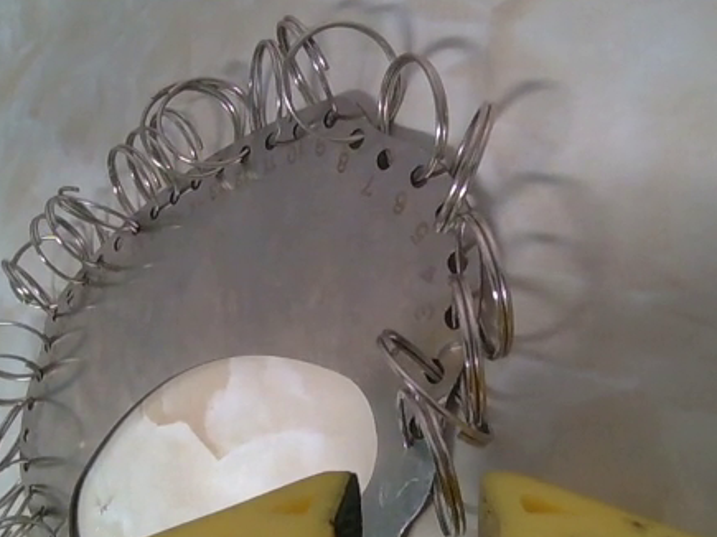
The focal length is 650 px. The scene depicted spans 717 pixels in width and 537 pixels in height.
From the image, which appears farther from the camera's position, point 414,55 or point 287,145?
point 287,145

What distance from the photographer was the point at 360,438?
0.120 metres

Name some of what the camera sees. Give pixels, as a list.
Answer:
- keyring (299, 285)

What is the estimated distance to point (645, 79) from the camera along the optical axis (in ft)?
0.303

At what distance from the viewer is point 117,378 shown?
18.2 centimetres

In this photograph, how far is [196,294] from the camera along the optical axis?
0.534ft

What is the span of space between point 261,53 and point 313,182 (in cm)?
4.3

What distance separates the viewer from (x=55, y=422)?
0.201 m

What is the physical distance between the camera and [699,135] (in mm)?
86

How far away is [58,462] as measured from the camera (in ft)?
0.646

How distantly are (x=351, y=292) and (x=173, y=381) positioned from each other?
6.2cm

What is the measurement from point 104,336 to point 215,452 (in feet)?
0.197

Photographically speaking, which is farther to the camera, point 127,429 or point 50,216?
point 50,216

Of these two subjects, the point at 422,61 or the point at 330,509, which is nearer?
the point at 330,509

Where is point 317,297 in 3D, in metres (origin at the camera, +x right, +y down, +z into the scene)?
(-0.008, 0.006, 0.133)

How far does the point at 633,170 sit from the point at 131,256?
0.141 meters

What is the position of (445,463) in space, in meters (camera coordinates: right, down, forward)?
(0.014, 0.032, 0.105)

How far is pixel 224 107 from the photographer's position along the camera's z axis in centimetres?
16.8
